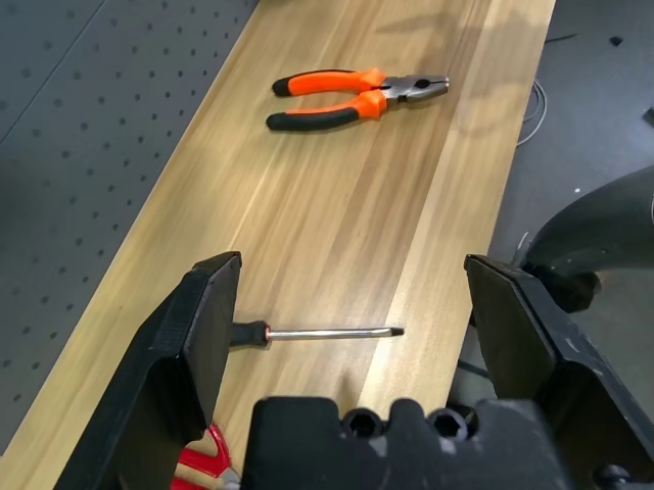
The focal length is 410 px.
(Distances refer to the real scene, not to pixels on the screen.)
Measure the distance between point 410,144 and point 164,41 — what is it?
217 millimetres

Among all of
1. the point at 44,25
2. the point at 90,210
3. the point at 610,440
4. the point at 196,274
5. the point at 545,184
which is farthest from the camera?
the point at 545,184

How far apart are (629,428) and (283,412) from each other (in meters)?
0.057

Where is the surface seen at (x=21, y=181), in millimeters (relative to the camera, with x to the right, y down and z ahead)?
(-193, -41, 253)

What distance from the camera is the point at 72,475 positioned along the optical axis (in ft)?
0.191

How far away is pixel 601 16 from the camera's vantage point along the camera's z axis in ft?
3.388

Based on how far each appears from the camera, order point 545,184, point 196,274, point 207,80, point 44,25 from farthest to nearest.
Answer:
point 545,184
point 207,80
point 44,25
point 196,274

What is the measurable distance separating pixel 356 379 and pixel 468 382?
0.588 m

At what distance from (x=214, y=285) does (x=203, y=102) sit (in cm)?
32.9

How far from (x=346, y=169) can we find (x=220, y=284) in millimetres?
238

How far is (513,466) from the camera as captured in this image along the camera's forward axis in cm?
5.4

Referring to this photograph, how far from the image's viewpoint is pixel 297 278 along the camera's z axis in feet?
0.999

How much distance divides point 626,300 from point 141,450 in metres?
0.952

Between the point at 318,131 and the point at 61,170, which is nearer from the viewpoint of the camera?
the point at 61,170

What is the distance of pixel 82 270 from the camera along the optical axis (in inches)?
12.30

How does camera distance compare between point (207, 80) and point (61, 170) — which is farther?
point (207, 80)

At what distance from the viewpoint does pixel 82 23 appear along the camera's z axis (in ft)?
0.855

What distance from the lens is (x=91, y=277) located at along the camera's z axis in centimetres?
32.2

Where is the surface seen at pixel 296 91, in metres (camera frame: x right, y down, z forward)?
(-0.026, -0.138, 0.359)

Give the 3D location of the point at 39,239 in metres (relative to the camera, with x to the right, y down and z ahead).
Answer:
(-0.197, -0.004, 0.274)

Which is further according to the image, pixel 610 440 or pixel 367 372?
pixel 367 372

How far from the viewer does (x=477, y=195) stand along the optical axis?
11.82 inches

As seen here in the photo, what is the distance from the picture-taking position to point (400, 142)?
1.082ft
